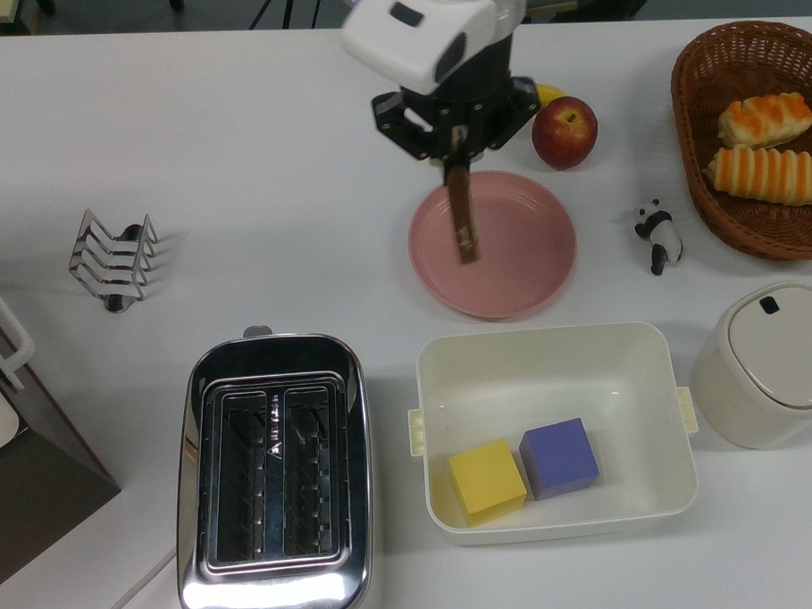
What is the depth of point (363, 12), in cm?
47.4
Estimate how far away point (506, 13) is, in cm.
49.0
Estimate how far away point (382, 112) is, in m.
0.593
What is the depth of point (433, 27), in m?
0.466
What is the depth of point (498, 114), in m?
0.629
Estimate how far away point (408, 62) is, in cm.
46.4
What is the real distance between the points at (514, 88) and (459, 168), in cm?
9.5
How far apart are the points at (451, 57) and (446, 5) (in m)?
0.029
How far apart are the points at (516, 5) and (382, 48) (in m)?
0.091
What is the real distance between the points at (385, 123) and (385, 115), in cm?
0.6
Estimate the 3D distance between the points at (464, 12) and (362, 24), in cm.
6.1
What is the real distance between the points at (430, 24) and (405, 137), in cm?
15.0
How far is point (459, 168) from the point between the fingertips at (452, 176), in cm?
1.7
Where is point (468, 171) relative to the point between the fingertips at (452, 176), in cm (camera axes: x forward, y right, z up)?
-1.4, 1.4, 0.2
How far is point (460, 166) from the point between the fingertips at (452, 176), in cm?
2.5
